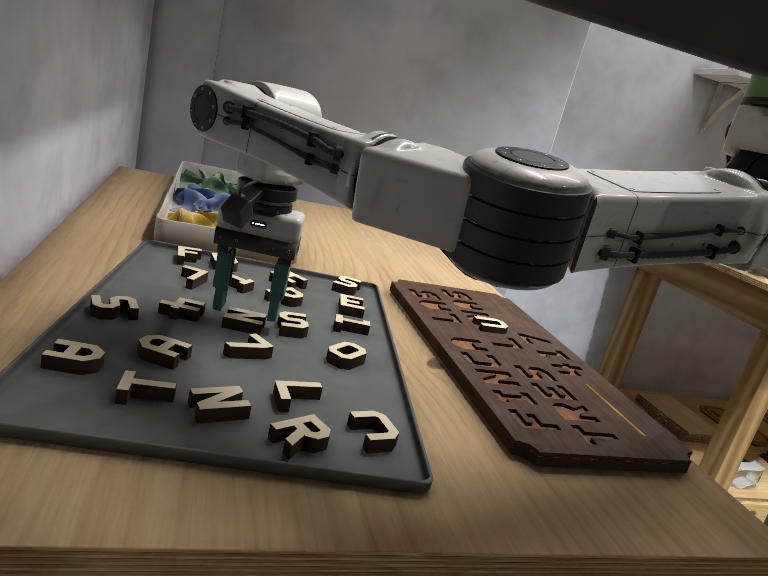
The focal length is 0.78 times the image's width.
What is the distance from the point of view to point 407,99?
66.72 inches

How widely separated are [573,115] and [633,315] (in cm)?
76.9

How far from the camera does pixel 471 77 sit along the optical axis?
1653 millimetres

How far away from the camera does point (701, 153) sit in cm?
223.8

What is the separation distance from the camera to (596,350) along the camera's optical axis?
8.017 feet

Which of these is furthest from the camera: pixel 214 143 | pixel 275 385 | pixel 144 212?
pixel 214 143

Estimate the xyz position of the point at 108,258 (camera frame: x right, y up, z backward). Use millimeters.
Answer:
(-400, 43, -874)

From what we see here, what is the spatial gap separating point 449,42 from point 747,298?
3.707 ft

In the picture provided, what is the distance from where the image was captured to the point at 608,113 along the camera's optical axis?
82.51 inches

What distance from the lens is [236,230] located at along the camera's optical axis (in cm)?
69.2

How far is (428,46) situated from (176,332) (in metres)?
1.247

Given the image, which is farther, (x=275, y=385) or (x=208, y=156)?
(x=208, y=156)

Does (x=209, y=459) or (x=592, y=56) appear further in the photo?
(x=592, y=56)

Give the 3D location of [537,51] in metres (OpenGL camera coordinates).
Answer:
(0.410, 0.632, -1.610)

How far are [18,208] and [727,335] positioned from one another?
105.21 inches

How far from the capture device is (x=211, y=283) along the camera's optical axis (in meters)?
0.866

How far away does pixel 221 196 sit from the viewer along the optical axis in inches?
48.61

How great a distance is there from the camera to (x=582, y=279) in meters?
2.309

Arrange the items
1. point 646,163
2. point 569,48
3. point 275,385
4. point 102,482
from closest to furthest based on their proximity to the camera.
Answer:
point 102,482, point 275,385, point 569,48, point 646,163

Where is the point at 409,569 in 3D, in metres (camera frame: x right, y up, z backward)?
(0.019, -0.212, -0.454)

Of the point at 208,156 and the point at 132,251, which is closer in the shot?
the point at 132,251

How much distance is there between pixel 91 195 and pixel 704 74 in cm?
197.8

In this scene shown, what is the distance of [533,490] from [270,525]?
0.841ft
